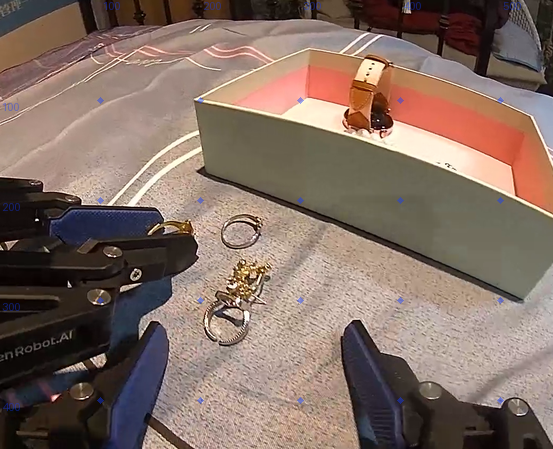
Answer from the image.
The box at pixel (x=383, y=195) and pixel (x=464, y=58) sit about 127.9 cm from each other.
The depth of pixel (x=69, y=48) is 59.6 cm.
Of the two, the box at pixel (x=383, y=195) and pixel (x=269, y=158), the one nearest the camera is the box at pixel (x=383, y=195).
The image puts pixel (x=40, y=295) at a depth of 6.6 cm.
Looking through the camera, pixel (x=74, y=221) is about 12.3 cm away.
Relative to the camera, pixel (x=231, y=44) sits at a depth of 37.5 cm.
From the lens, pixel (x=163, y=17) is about 83.3 cm away.
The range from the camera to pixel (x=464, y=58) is 100.6 cm.
